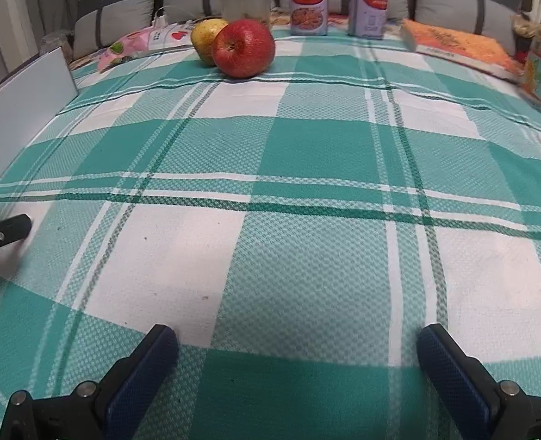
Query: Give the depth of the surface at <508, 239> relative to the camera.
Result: 125 mm.
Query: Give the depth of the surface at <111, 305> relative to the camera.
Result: 123 mm.
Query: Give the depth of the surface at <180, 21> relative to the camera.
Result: 1036 mm.
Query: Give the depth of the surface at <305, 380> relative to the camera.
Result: 96 mm.
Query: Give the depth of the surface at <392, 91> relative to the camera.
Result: 244 mm.
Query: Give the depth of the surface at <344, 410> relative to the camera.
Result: 86 mm.
